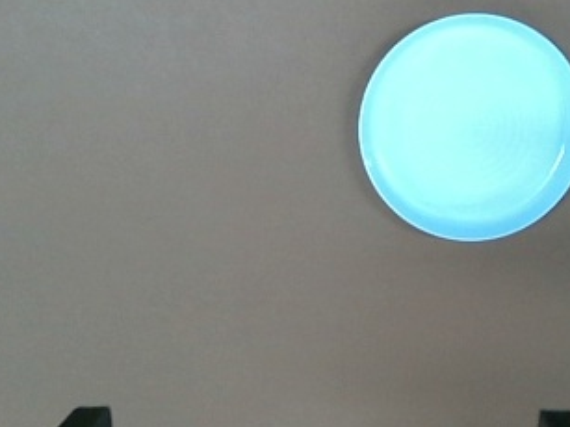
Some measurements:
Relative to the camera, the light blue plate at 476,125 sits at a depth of 58.1 cm.
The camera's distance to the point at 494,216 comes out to 59.3 cm.
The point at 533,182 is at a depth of 58.4 cm.
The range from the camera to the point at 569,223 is 59.4 cm.
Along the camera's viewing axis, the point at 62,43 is 62.1 cm out.
